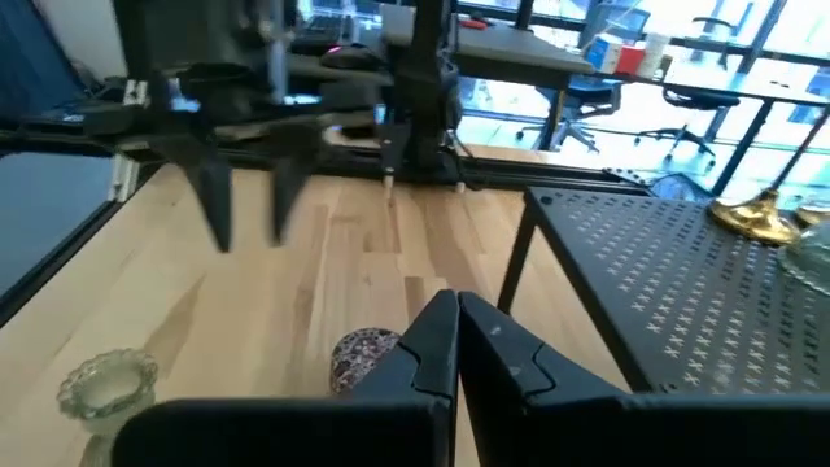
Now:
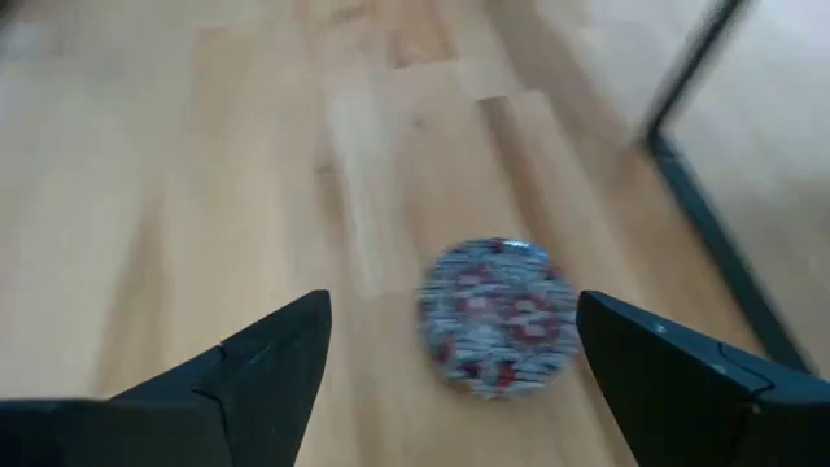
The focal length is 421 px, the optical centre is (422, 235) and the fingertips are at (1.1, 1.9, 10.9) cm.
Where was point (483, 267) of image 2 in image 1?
[373, 339]
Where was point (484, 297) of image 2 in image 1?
[369, 350]
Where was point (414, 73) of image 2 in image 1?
[374, 256]
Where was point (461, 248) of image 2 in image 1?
[367, 329]
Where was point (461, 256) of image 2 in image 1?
[366, 332]
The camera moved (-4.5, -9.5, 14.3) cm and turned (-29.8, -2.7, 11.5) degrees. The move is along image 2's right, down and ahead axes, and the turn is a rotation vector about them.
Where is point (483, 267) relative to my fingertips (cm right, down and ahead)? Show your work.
Same point in image 1: (373, 339)
Lens distortion: small
Without the rotation = (373, 339) rotated by (29.8, 2.7, -11.5) degrees = (392, 122)
Disparity in y = 122 − 267 = -145 px
Pixels from centre = 122 − 235 = -113 px
Depth = (focal length × move down − pixels from centre × move ahead) / disparity = (421 × (-9.5) − (-113) × 14.3) / (-145) = (-3999.5 − (-1615.9)) / (-145) = -2383.6 / (-145) = 16.4 cm
Right of the camera = (x − centre x) × depth / focal length = (483 − 422) × 16.4 / 421 = 2.4 cm
Down from the camera = (y − centre y) × depth / focal length = (267 − 235) × 16.4 / 421 = 1.2 cm
Offset = (right, down, depth) − fingertips = (2.4, 1.2, 16.4) − (1.1, 1.9, 10.9) = (1.3, -0.7, 5.5) cm
If I closed now, would that point be between the fingertips? no
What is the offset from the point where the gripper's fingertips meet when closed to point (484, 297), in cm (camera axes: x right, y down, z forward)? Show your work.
Same point in image 1: (369, 350)
Lens distortion: small
Without the rotation = (369, 350) rotated by (29.8, 2.7, -11.5) degrees = (391, 134)
Disparity in y = 134 − 297 = -163 px
Pixels from centre = 134 − 235 = -101 px
Depth = (focal length × move down − pixels from centre × move ahead) / disparity = (421 × (-9.5) − (-101) × 14.3) / (-163) = (-3999.5 − (-1444.3)) / (-163) = -2555.2 / (-163) = 15.7 cm
Right of the camera = (x − centre x) × depth / focal length = (484 − 422) × 15.7 / 421 = 2.3 cm
Down from the camera = (y − centre y) × depth / focal length = (297 − 235) × 15.7 / 421 = 2.3 cm
Offset = (right, down, depth) − fingertips = (2.3, 2.3, 15.7) − (1.1, 1.9, 10.9) = (1.2, 0.4, 4.8) cm
If I closed now, would that point be between the fingertips? no
